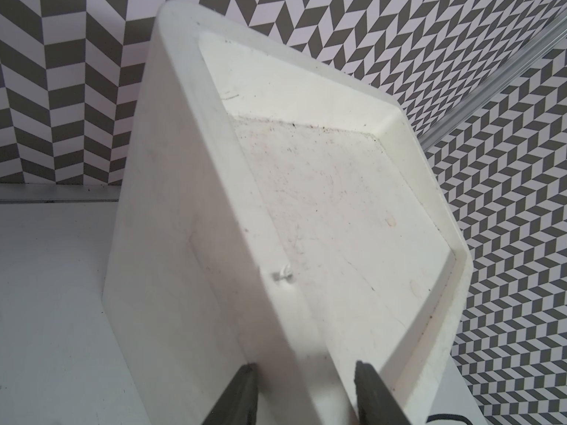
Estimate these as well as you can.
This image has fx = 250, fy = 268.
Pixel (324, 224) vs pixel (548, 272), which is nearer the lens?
Pixel (324, 224).
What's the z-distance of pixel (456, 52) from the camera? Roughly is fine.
459 mm.
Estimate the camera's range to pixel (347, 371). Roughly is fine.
133 mm.
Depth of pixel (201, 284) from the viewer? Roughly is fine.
107 mm.
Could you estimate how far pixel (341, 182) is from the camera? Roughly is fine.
204 mm.
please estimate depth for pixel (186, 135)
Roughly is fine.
101 mm.
